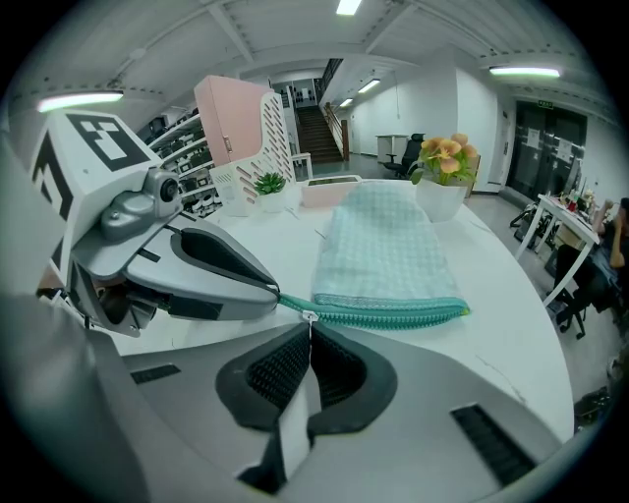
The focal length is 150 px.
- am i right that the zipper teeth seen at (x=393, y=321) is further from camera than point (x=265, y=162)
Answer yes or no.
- No.
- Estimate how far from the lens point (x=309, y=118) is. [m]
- Depth: 3.488 meters.
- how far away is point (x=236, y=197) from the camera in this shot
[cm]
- It's 31.2 centimeters away.
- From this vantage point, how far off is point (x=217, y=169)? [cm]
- I'd estimate 27.5 centimeters.
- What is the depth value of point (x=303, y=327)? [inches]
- 3.8 inches or so.
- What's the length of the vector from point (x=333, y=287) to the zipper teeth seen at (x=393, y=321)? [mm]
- Just about 55 millimeters.
